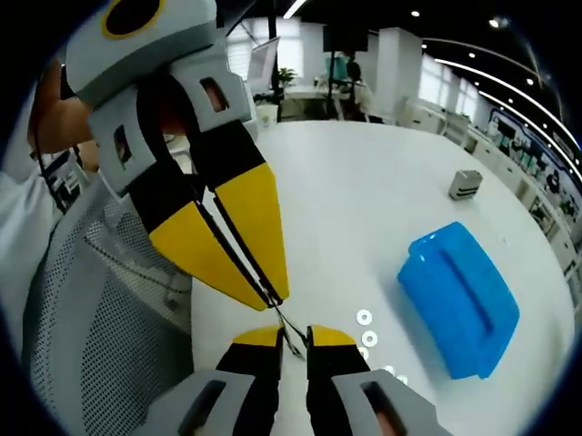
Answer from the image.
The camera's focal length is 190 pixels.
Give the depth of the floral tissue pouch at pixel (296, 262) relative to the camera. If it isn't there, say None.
None
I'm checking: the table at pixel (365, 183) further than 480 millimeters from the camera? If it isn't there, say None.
Nope.
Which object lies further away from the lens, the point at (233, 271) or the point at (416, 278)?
The point at (416, 278).
